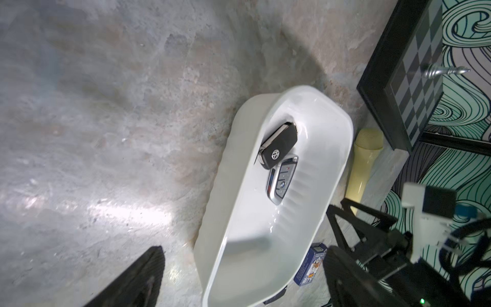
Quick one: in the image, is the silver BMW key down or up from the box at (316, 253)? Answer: Up
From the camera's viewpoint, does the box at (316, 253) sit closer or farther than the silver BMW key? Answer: Farther
